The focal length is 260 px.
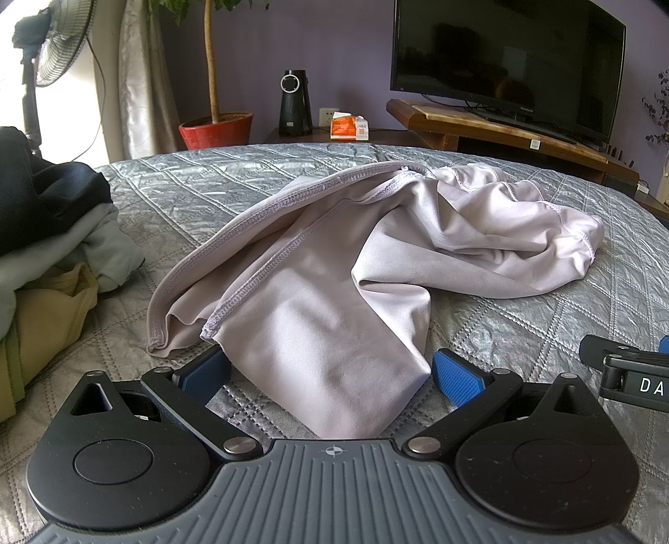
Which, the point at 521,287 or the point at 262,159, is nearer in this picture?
the point at 521,287

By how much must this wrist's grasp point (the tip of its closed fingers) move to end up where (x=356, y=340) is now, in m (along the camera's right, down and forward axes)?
(0.014, -0.004, -0.011)

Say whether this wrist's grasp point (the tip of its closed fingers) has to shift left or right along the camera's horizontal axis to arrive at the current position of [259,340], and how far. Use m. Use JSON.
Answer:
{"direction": "left", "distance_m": 0.031}

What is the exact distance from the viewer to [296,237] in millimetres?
142

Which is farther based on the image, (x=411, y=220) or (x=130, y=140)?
(x=130, y=140)

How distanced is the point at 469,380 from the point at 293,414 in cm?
7.8

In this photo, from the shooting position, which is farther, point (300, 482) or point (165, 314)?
point (165, 314)

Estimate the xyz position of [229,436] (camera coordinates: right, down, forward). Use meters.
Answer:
(-0.028, 0.046, 0.061)

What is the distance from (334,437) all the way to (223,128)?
0.83 meters

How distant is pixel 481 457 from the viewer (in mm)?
46

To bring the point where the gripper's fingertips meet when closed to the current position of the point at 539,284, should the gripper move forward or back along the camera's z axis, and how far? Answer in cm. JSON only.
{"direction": "forward", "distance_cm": 3.1}

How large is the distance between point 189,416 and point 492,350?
15.8 cm

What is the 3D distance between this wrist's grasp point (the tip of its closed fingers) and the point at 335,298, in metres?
0.02

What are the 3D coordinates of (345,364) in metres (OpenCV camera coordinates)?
(0.008, 0.040, 0.112)

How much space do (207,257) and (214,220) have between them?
126 mm

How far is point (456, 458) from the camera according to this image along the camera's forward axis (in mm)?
49

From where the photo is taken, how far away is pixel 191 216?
24.6 cm

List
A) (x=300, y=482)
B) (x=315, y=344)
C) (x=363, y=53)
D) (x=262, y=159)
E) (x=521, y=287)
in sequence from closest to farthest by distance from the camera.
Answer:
(x=300, y=482), (x=315, y=344), (x=521, y=287), (x=262, y=159), (x=363, y=53)

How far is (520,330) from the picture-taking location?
14.1 cm

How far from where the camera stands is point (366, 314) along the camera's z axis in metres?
0.13

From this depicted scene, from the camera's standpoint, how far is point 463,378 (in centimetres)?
9.5

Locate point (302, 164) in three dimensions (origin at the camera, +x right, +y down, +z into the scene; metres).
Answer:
(-0.034, -0.153, 0.346)

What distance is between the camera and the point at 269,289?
0.13 m

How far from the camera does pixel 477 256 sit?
0.544 ft

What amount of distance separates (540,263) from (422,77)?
0.81 meters

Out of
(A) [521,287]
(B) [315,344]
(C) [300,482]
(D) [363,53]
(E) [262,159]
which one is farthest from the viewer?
(D) [363,53]

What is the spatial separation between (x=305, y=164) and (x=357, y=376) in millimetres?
311
